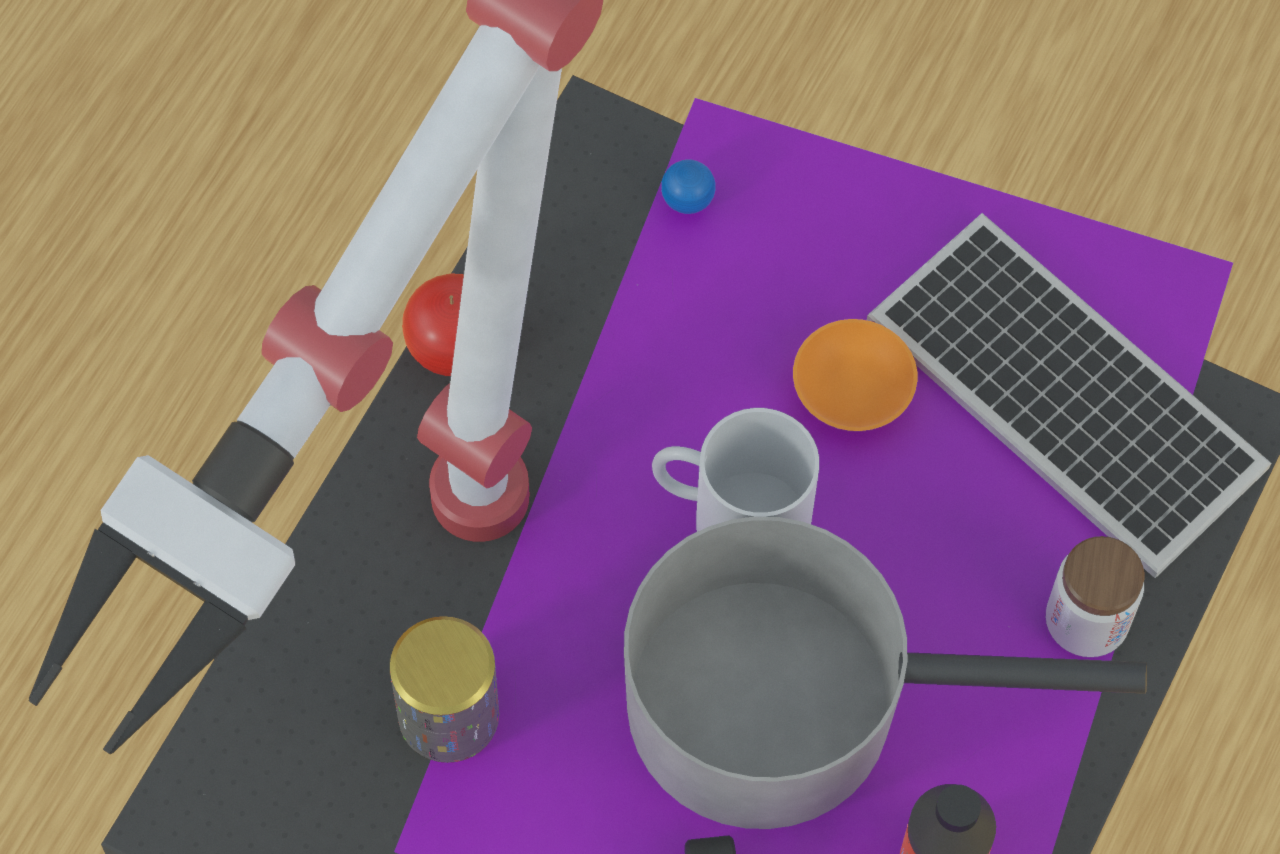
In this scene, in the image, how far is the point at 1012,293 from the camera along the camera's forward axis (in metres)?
2.484

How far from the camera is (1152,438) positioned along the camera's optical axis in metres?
2.432

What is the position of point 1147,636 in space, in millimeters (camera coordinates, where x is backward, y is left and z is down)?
(-2382, -378, 156)

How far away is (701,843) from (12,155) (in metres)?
1.631

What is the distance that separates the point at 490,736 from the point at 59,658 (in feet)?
1.459

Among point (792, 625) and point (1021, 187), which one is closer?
point (792, 625)

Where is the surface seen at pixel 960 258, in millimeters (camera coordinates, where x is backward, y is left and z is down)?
(-2497, -250, -132)

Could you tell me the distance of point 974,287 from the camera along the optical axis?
2486mm

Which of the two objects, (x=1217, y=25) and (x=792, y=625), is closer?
(x=792, y=625)

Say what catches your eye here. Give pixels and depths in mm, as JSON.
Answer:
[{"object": "pot", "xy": [788, 671], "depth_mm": 2363}, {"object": "can", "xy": [445, 689], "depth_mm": 2242}]

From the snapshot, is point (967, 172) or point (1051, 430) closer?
point (1051, 430)

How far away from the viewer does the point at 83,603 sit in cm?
197.6

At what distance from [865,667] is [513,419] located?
0.323 meters

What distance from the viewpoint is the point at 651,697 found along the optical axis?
7.722 feet

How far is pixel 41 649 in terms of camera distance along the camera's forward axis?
333.8cm

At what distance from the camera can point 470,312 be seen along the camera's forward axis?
2167 mm

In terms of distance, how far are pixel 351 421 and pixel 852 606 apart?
1.199 metres

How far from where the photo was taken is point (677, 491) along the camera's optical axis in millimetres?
2394
